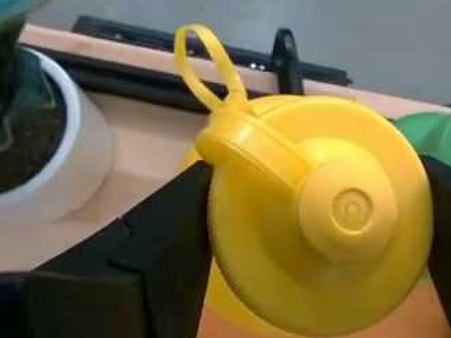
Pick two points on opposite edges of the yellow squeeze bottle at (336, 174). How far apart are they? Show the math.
True size: about 4.2 cm
Opposite edges: (211, 184), (422, 168)
Size in the image = sqrt((422 - 211)^2 + (184 - 168)^2) = 212 px
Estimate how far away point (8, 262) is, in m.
0.288
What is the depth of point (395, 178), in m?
0.089
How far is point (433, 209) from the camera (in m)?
0.091
